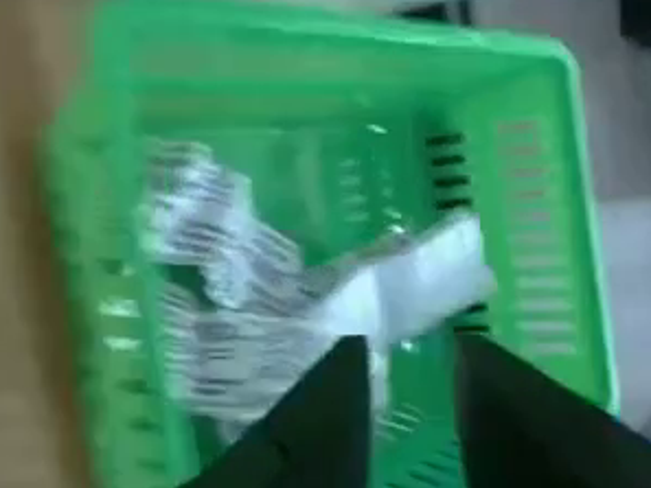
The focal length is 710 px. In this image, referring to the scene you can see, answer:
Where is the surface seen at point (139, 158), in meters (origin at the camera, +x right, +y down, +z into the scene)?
(-0.028, -0.013, 0.107)

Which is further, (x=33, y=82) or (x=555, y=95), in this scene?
(x=555, y=95)

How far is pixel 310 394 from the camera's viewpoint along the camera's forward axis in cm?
8.3

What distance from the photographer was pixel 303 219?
0.659 feet

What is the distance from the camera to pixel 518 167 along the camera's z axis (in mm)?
213

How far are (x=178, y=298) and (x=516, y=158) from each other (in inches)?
4.34

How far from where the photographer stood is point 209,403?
0.162m

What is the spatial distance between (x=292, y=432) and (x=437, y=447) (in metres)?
0.128

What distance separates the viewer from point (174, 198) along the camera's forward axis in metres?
0.155

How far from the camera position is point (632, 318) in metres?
2.279

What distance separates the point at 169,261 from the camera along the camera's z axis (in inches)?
6.23

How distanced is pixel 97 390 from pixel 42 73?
0.069 m

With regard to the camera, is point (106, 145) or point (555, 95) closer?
point (106, 145)

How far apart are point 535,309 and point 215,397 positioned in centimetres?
10.4

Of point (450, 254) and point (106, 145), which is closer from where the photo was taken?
point (106, 145)

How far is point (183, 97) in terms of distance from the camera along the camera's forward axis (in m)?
0.149

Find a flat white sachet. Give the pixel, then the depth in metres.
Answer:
[404,292], 0.187 metres

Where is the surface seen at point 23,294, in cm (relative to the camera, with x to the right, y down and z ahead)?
(-6.2, 1.0, 14.9)
